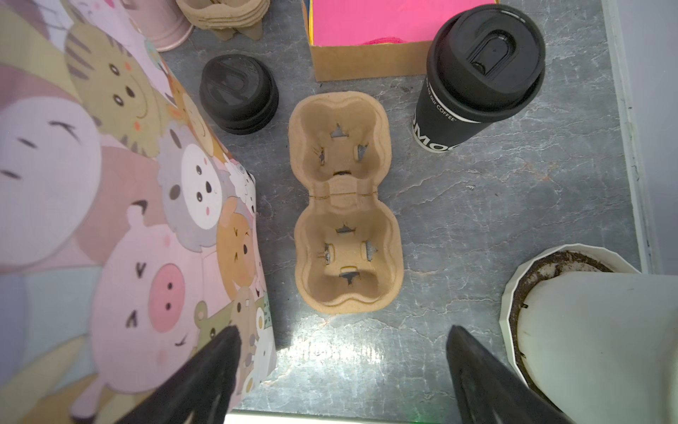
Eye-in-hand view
1. An arm moving in from the image's left side grabs the first object it reaches horizontally. Which is it, the carrier or the loose lid?
the loose lid
2. Cropping slivers off the image's upper edge, which object is lost sooner, the carrier or the loose lid?
the loose lid
3. With a barrier placed midway between the carrier and the loose lid, which side of it in the image, left or right, would the arm reach to grab the carrier?
right
